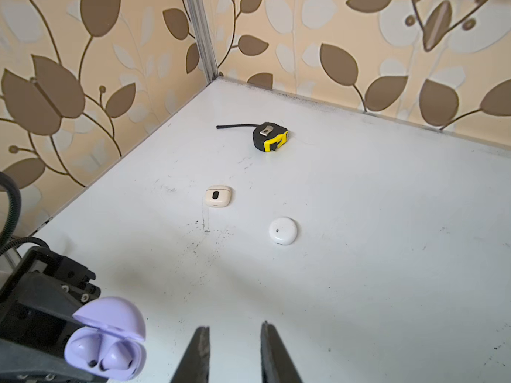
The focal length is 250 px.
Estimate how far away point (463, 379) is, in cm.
29.4
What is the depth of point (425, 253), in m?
0.39
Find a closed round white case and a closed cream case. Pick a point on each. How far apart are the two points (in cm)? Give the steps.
Closed round white case: at (283, 231), depth ≈ 43.6 cm
Closed cream case: at (217, 195), depth ≈ 50.8 cm
Difference in the image plane ≈ 13.4 cm
Depth difference = 50.8 - 43.6 = 7.2 cm
Distance = √(difference in the image plane² + depth difference²) = √(13.4² + 7.2²) = 15.2 cm
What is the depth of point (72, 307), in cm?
18.3
